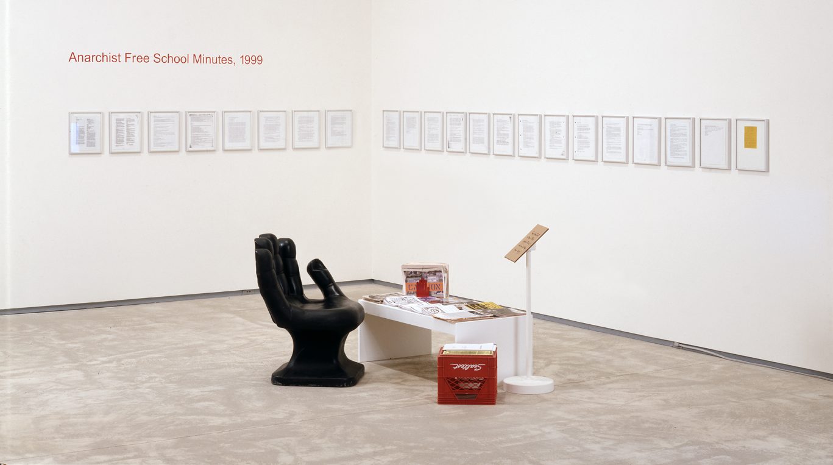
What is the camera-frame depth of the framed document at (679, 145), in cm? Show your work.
Edge pixels: (679, 117), (679, 167)
True span across the line of sight ≈ 39.1 cm
Span in pixels = 167 - 117 = 50 px
Focal length ≈ 1040 px
Depth = focal length · true span / span in pixels = 1040 · 39.1 / 50 = 813.3 cm
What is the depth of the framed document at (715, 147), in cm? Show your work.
Edge pixels: (715, 118), (715, 169)
True span across the line of sight ≈ 38.7 cm
Span in pixels = 169 - 118 = 51 px
Depth = focal length · true span / span in pixels = 1040 · 38.7 / 51 = 789.2 cm
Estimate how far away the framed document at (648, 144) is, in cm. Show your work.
Edge pixels: (646, 116), (646, 165)
True span across the line of sight ≈ 39.1 cm
Span in pixels = 165 - 116 = 49 px
Depth = focal length · true span / span in pixels = 1040 · 39.1 / 49 = 829.9 cm
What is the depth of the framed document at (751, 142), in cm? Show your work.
Edge pixels: (751, 119), (751, 171)
True span across the line of sight ≈ 38.5 cm
Span in pixels = 171 - 119 = 52 px
Depth = focal length · true span / span in pixels = 1040 · 38.5 / 52 = 770.0 cm
